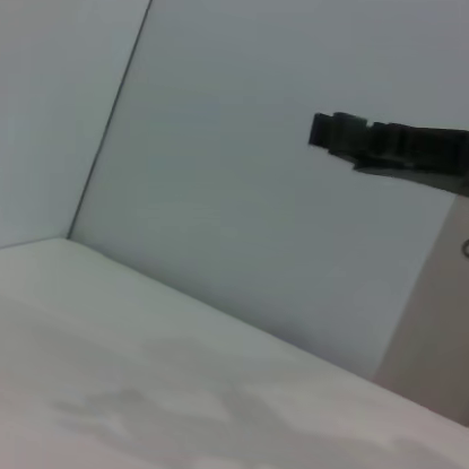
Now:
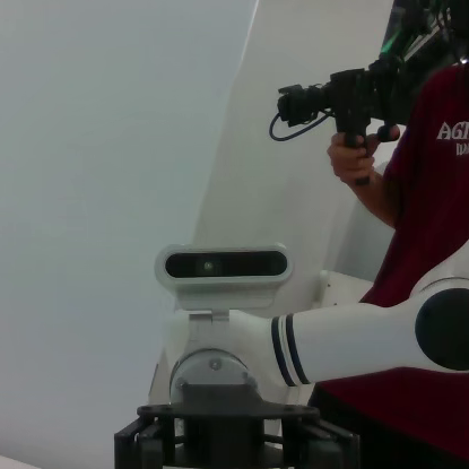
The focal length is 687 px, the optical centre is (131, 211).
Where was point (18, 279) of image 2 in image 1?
[272, 133]
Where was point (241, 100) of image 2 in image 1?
out of view
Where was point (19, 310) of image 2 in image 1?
[270, 168]
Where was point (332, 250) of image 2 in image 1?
out of view
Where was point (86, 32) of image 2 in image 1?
out of view
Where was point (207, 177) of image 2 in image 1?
out of view
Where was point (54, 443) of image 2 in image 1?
[294, 318]
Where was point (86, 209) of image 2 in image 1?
[365, 56]
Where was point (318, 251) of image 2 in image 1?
out of view
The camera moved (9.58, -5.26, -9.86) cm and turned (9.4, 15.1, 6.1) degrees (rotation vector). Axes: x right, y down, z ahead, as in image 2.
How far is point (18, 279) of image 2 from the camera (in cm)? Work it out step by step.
Match in image 1: (272, 133)
Lens distortion: small
Without the rotation = (272, 133) rotated by (-9.4, -15.1, -6.1) degrees = (86, 242)
Disparity in x = 86 - 18 = 68 px
Pixels from centre = 86 - 131 = -45 px
Depth = (focal length * move right - pixels from centre * move ahead) / disparity = (687 * 9.58 - (-45) * (-9.86)) / 68 = (6581.46 - 443.7) / 68 = 6137.76 / 68 = 90.3 cm
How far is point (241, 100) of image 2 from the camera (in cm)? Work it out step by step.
Match in image 1: out of view, so can't triangulate
Estimated depth: about 203.7 cm
